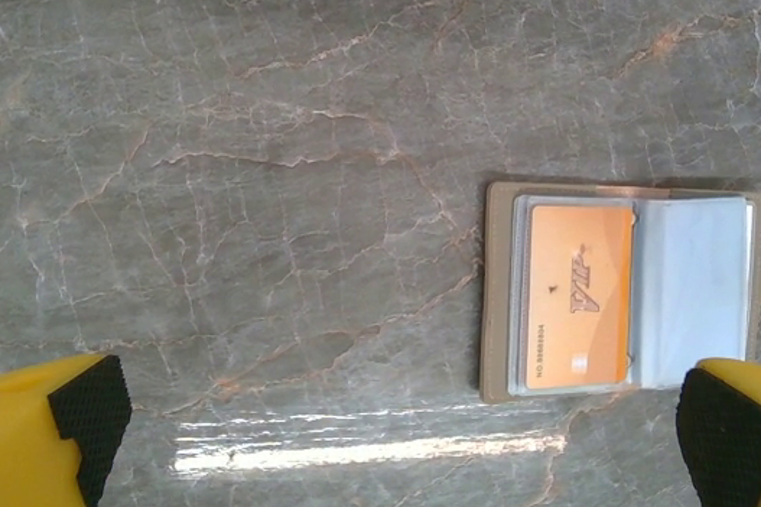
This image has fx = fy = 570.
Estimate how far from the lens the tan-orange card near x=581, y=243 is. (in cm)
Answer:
27.0 centimetres.
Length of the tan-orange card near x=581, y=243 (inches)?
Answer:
3.4 inches.
